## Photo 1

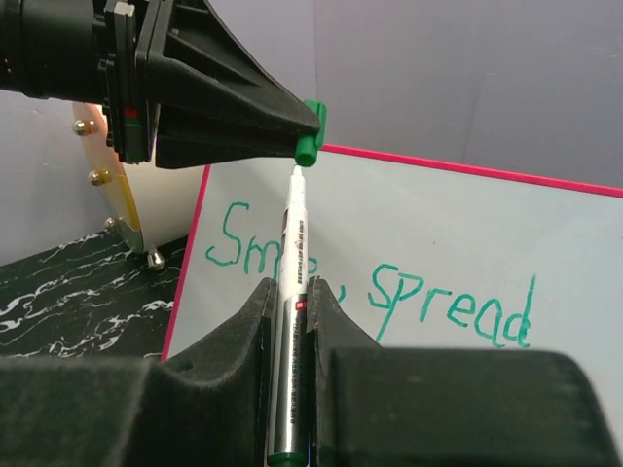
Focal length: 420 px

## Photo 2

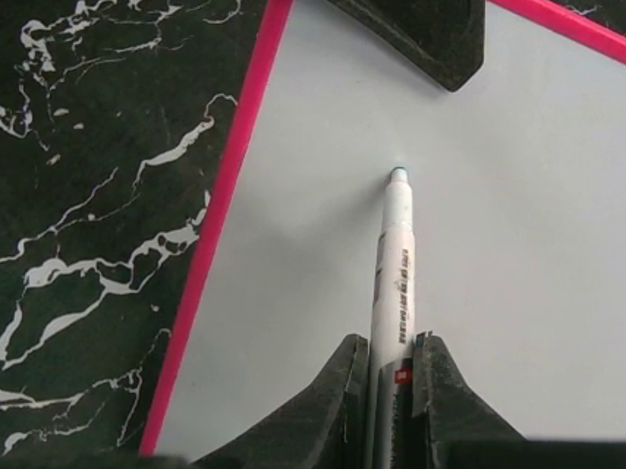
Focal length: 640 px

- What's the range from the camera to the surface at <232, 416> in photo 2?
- 26.1 centimetres
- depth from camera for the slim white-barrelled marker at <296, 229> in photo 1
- 15.6 centimetres
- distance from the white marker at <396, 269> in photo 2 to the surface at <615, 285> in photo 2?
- 11.0 centimetres
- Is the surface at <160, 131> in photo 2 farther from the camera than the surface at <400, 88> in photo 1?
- no
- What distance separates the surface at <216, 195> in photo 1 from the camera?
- 36.6 centimetres
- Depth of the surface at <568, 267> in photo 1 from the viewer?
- 27.1 centimetres
